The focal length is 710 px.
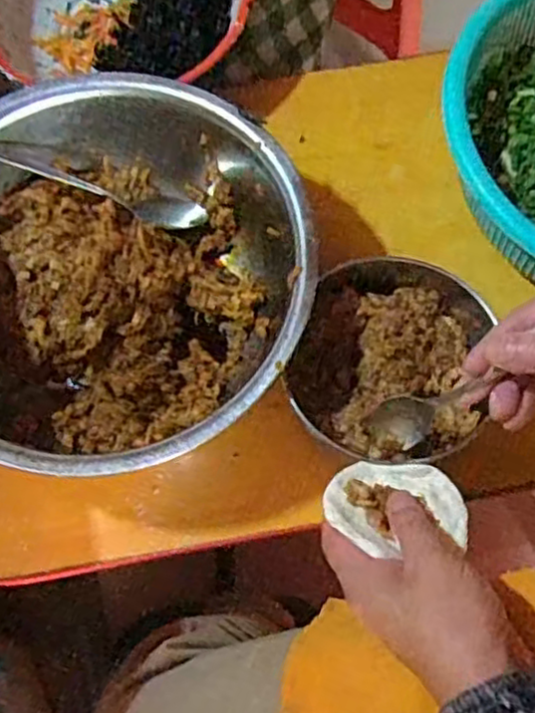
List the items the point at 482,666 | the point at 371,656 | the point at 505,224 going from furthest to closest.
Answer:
the point at 505,224 → the point at 371,656 → the point at 482,666

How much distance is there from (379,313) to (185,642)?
276 millimetres

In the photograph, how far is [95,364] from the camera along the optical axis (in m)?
0.536

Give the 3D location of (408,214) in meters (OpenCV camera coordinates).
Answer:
(0.118, -0.118, 0.596)

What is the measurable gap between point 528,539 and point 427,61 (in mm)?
672

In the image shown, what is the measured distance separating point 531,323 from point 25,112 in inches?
15.04

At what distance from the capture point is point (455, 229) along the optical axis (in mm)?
586

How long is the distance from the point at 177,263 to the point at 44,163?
0.129m

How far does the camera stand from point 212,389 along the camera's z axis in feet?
1.677

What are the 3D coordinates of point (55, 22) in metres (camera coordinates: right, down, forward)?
(-0.196, -0.308, 0.665)

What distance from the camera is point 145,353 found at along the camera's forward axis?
1.741ft

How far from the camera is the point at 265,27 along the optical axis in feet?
2.132

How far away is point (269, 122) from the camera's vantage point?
0.628 m

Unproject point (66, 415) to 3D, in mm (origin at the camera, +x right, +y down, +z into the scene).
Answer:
(-147, 44, 512)

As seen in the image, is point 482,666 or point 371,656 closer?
point 482,666

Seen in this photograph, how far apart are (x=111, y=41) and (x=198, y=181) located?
0.599ft

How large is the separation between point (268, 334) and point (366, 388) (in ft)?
0.292

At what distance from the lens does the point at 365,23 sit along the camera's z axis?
1149 millimetres

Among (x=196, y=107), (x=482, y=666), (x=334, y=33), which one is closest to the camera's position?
(x=482, y=666)

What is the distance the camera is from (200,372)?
20.73 inches

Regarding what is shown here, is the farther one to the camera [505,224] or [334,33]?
[334,33]

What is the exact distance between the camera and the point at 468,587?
350 millimetres

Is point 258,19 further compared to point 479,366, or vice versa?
point 258,19
